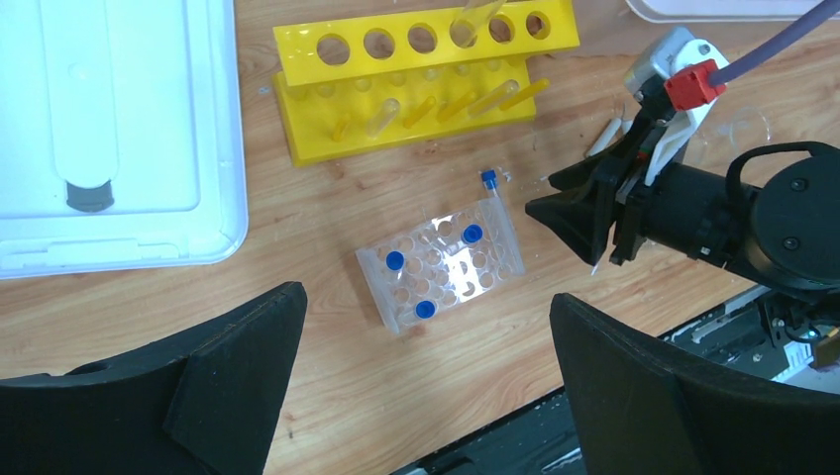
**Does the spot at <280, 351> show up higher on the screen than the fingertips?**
No.

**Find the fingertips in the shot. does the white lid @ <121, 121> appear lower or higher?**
Higher.

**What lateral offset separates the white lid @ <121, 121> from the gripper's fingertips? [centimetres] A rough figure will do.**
Left by 23 centimetres.

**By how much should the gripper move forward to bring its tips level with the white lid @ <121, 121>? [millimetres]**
Approximately 189 millimetres.

